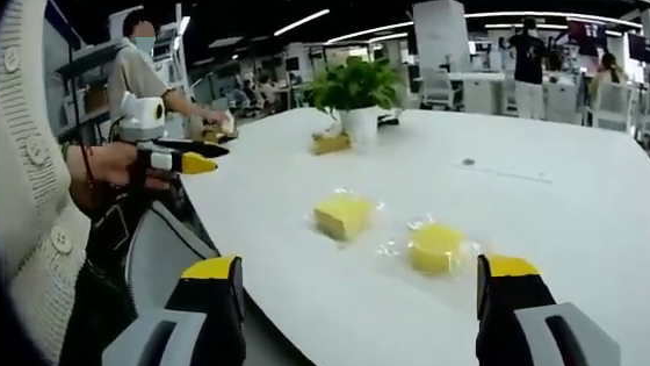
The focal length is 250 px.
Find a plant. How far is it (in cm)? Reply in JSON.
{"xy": [359, 85], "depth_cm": 85.1}
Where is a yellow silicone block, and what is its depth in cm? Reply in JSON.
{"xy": [342, 214], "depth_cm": 42.8}
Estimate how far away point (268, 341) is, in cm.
23.1
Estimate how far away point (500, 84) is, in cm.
285.1
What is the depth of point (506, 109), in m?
2.815
